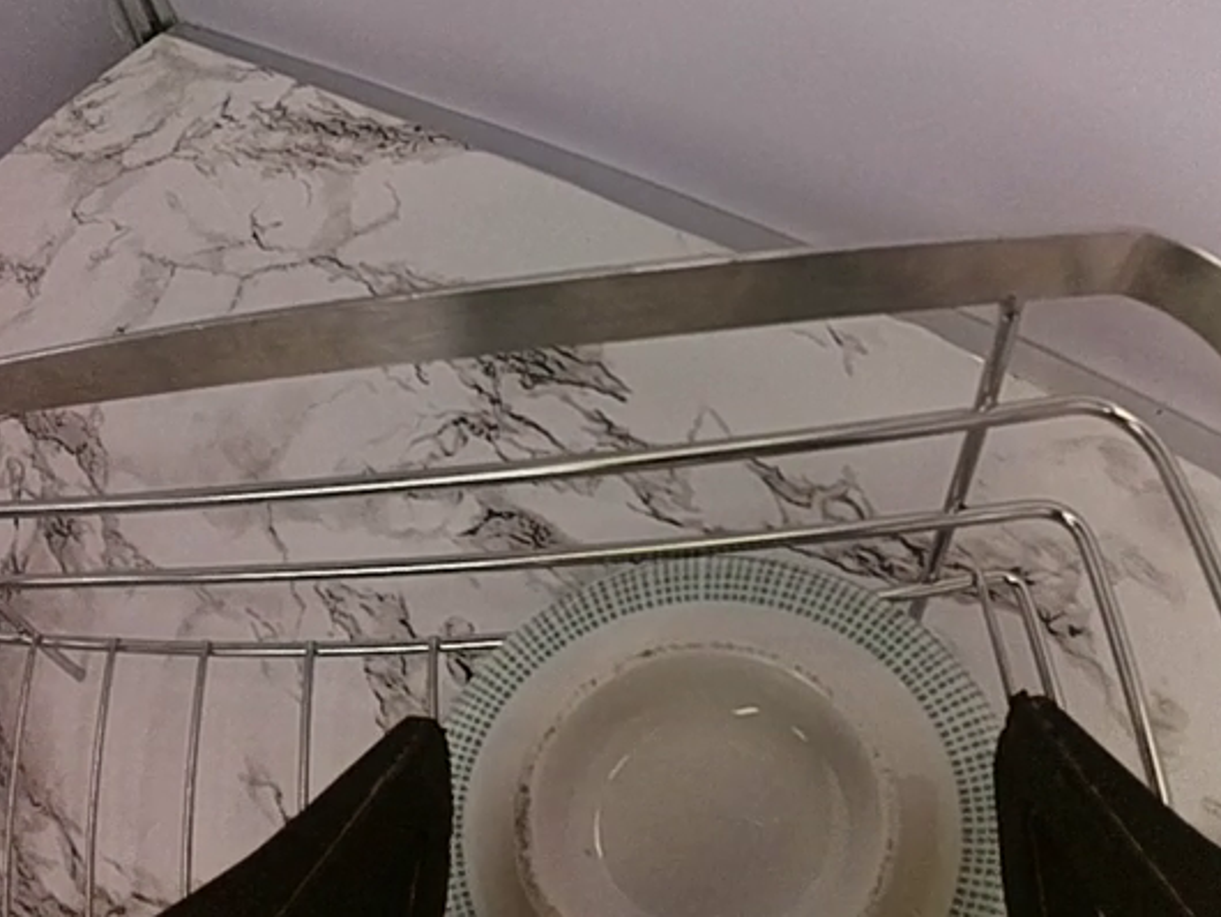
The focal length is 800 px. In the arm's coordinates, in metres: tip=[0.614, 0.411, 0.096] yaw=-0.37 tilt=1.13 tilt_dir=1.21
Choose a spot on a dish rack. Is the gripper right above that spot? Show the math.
Dish rack: pixel (699, 296)
Where the gripper would land: (718, 761)
Offset right in the image ≈ -0.001 m
Offset up in the image ≈ 0.053 m
Image right, in the arm's axes = (cos(yaw), sin(yaw)) = (cos(-0.37), sin(-0.37)) = (0.932, -0.362)
Image up, in the arm's axes = (-sin(yaw), cos(yaw)) = (0.362, 0.932)
Move = offset right × image right + offset up × image up = -0.001 × (0.932, -0.362) + 0.053 × (0.362, 0.932) = (0.018, 0.050) m
Goal = tip + move = (0.614, 0.411) + (0.018, 0.050) = (0.632, 0.461) m
Length of the move = √(0.018² + 0.050²) = 0.053 m
Lined up (within 0.02 m)? 0.053 ≥ 0.02, so no
